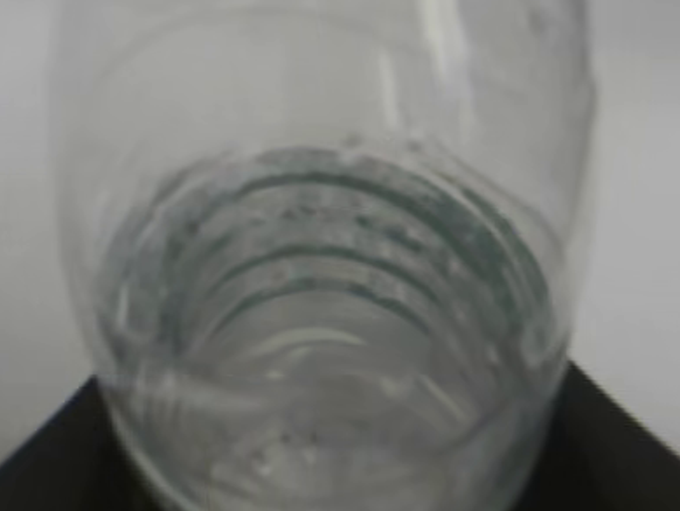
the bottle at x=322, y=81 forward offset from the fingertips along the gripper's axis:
18 centimeters
